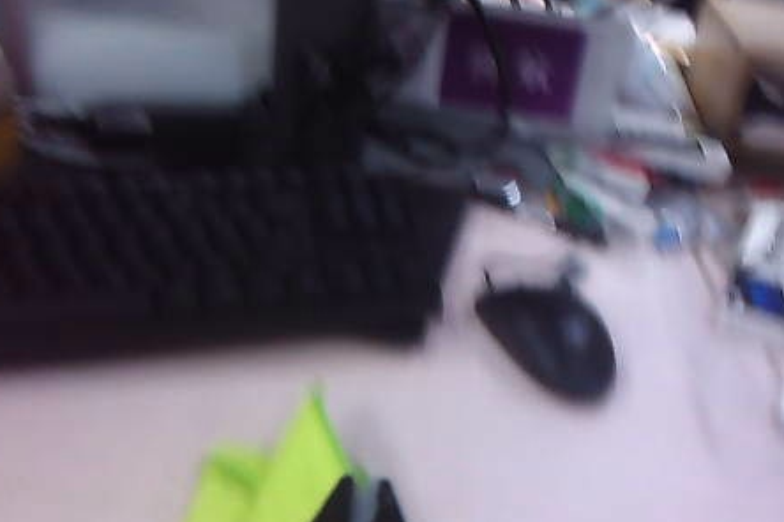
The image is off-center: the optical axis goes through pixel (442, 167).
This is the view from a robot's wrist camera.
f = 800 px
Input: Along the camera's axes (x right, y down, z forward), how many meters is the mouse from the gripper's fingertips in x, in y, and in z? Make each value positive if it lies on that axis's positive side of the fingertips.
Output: (0.075, 0.062, 0.389)
